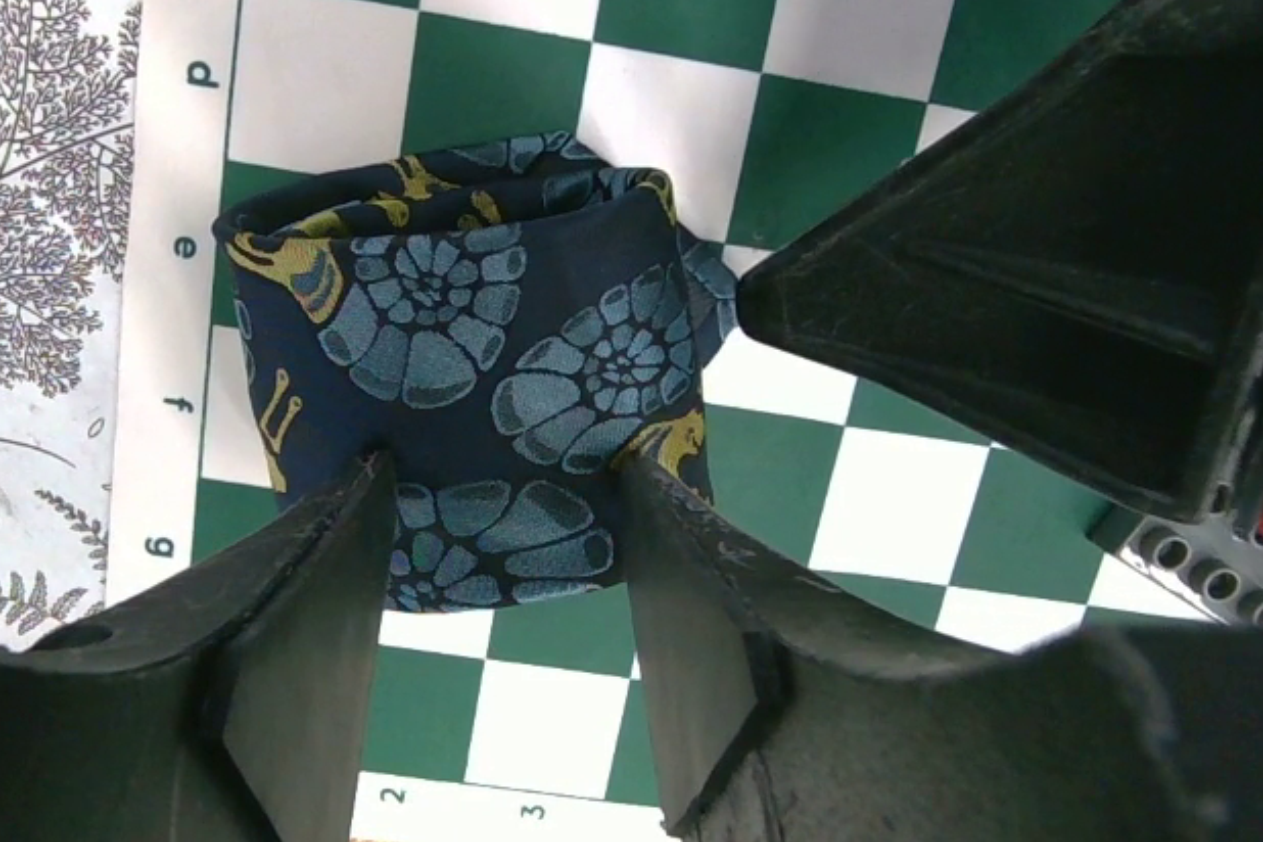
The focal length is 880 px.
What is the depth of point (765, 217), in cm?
19.5
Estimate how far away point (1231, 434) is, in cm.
11.0
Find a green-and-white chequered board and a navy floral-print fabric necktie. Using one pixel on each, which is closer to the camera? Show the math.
Green-and-white chequered board: pixel (751, 17), depth ≈ 18.5 cm
Navy floral-print fabric necktie: pixel (485, 303), depth ≈ 13.7 cm
Compare the depths: 13.7 < 18.5
Closer: navy floral-print fabric necktie
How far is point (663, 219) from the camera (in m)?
0.145
